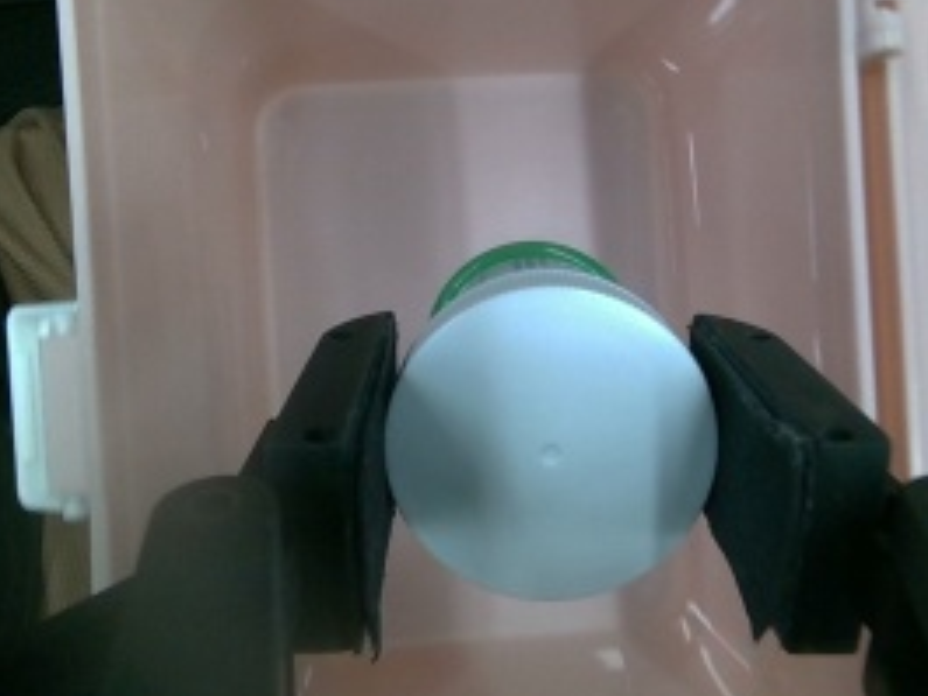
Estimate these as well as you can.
[request] For this image, determine the depth of the small bottle located at x=551, y=407. I need it in cm. Answer in a sentence.
[reply] From the viewpoint of this photo, the small bottle located at x=551, y=407 is 8.8 cm away.
[request] Quick check: width of the small bottle located at x=551, y=407 in cm? Answer in a sentence.
[reply] Width-wise, the small bottle located at x=551, y=407 comes in at 4.0 cm.
